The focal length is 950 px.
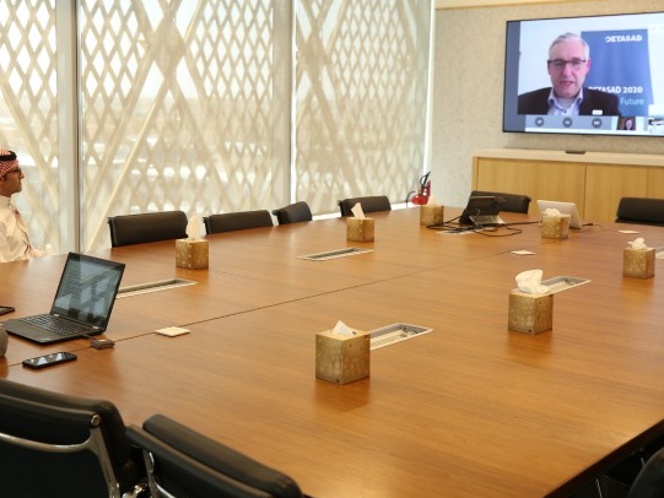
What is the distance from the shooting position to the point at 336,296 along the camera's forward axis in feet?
10.8

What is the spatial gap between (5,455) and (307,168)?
19.9 ft

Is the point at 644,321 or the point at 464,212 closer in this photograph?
the point at 644,321

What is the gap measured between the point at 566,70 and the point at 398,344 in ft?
19.9

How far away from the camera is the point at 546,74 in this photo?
8.29 m

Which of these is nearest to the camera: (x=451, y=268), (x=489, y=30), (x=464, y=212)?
(x=451, y=268)

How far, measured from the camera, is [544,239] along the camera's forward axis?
15.6ft

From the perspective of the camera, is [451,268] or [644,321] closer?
[644,321]

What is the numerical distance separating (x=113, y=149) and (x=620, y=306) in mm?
4056

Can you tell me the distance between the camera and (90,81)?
20.1ft

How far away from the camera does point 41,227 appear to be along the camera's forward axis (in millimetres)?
6102

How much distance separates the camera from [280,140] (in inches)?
303

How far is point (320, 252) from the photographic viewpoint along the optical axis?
4.25 metres

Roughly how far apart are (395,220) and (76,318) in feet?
9.72

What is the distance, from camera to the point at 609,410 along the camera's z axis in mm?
2108

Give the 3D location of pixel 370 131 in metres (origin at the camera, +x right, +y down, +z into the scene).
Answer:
(0.34, -1.06, 8.64)

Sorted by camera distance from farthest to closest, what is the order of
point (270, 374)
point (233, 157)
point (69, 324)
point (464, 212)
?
point (233, 157) → point (464, 212) → point (69, 324) → point (270, 374)

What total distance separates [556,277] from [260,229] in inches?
71.0

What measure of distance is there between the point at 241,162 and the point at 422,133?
269 cm

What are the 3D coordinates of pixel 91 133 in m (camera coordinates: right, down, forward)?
(-1.58, -0.76, 6.17)

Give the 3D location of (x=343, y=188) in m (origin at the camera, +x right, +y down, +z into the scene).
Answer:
(0.10, -0.54, 8.38)

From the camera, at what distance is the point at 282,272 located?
12.2 feet

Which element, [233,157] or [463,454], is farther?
[233,157]
